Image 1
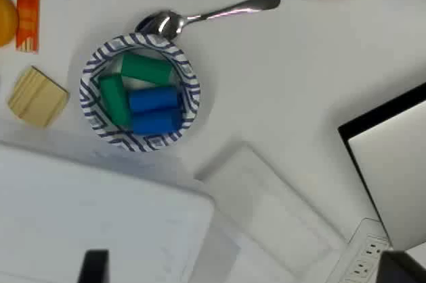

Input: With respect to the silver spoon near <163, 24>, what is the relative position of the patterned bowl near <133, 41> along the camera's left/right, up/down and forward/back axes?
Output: 3.6 centimetres to the left; 2.4 centimetres down; 0.9 centimetres back
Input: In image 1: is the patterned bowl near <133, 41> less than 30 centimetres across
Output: Yes
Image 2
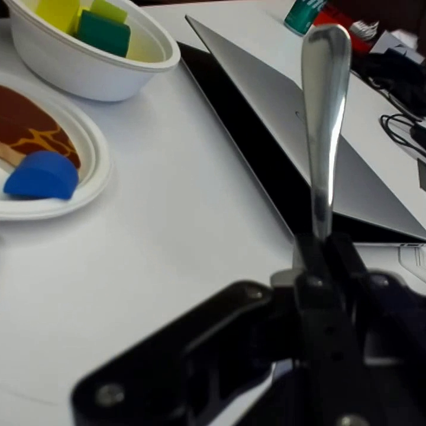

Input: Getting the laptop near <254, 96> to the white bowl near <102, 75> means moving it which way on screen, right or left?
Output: Left
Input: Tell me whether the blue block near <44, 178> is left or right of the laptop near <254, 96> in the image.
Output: Left
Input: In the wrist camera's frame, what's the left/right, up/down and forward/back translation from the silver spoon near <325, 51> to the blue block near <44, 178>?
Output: 14.4 centimetres to the left; 4.3 centimetres down; 7.9 centimetres forward
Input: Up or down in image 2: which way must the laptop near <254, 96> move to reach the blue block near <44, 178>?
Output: Down
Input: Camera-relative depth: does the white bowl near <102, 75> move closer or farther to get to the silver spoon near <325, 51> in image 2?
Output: Closer
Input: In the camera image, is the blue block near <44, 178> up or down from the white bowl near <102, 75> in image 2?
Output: Down
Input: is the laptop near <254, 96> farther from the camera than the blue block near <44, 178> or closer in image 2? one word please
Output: Farther
